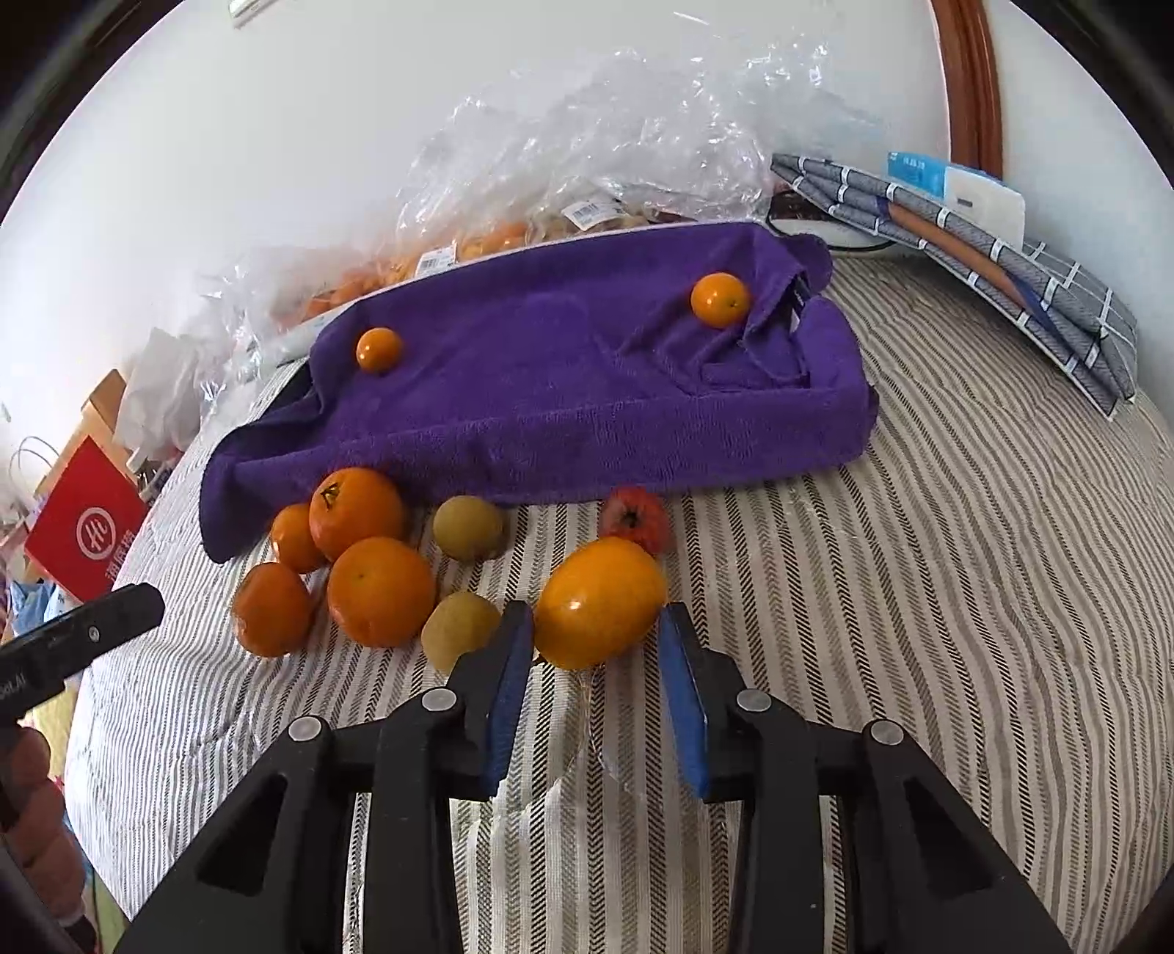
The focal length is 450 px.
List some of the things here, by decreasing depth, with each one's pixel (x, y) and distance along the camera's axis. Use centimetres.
orange citrus fruit: [390, 272], 40.8 cm
orange citrus fruit: [508, 235], 36.4 cm
clear plastic bag: [640, 141], 30.8 cm
orange citrus fruit: [378, 350], 26.8 cm
purple towel: [577, 370], 22.4 cm
orange citrus fruit: [720, 300], 20.5 cm
orange citrus fruit: [291, 539], 16.5 cm
brown kiwi fruit: [466, 528], 15.7 cm
orange citrus fruit: [351, 505], 15.6 cm
orange citrus fruit: [272, 607], 14.7 cm
red apple: [635, 514], 14.4 cm
orange citrus fruit: [381, 591], 13.4 cm
brown kiwi fruit: [463, 622], 12.5 cm
orange citrus fruit: [602, 600], 11.0 cm

